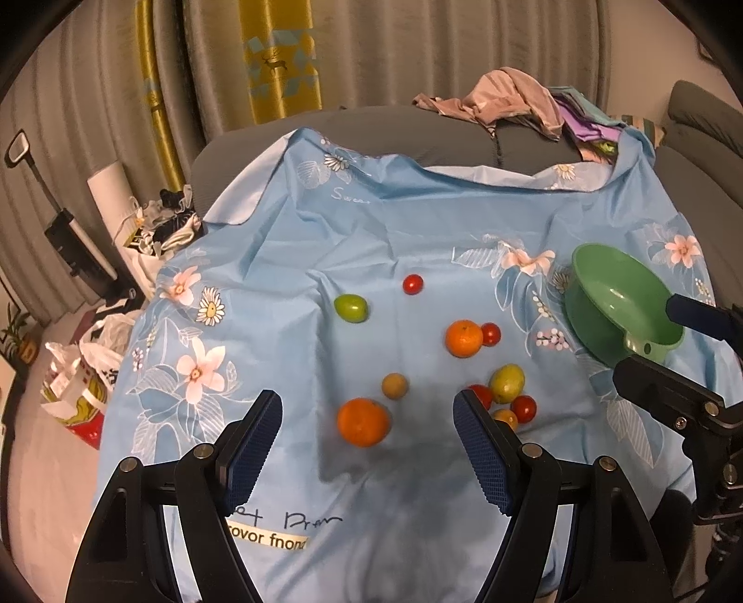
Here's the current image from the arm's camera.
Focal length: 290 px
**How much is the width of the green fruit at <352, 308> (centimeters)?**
~4.0 cm

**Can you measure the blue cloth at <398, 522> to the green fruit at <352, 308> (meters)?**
~0.237 m

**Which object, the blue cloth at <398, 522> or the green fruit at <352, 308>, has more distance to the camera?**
the green fruit

